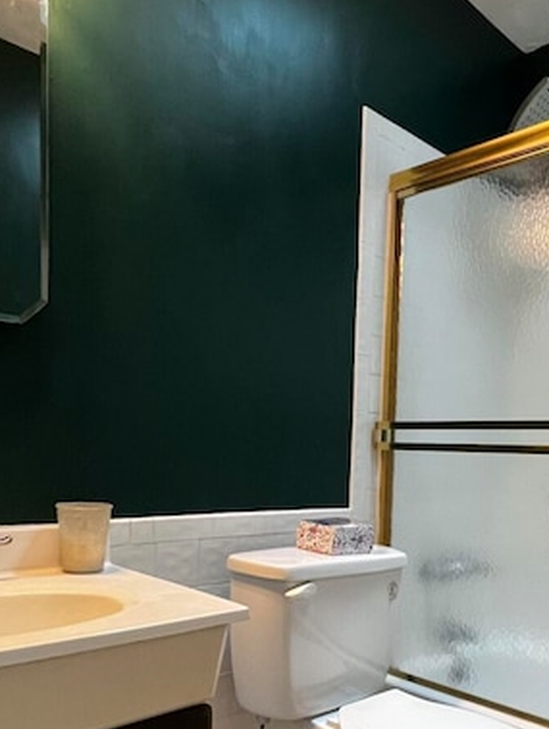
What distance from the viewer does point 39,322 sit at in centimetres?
129

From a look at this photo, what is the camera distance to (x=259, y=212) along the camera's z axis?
64.2 inches

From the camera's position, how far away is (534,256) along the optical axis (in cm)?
181

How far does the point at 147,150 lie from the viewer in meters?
1.47

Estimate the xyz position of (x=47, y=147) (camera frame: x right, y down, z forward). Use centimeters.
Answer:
(-39, -36, 134)

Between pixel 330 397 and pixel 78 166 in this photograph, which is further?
pixel 330 397

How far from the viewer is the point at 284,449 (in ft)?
5.28

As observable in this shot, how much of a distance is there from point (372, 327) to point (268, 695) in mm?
1056

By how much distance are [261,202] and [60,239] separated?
50 cm

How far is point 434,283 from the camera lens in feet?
6.50

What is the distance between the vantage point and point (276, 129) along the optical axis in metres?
1.70

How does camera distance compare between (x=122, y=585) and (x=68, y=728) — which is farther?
(x=122, y=585)

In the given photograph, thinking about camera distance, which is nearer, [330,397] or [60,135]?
[60,135]

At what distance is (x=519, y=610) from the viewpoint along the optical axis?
63.3 inches

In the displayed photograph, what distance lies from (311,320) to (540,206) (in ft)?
2.34

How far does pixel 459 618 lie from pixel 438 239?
113cm

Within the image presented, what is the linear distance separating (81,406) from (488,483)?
1.10 m

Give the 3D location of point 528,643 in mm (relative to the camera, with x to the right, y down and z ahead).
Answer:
(704, 771, 1571)

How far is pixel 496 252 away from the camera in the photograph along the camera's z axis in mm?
1910

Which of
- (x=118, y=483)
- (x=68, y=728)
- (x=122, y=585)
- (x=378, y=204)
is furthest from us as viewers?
(x=378, y=204)

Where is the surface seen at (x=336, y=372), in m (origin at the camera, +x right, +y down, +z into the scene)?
(0.18, 0.04, 1.76)

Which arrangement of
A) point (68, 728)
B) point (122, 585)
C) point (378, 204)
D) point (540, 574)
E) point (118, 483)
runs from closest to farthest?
point (68, 728), point (122, 585), point (118, 483), point (540, 574), point (378, 204)

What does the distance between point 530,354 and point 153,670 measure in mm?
1385
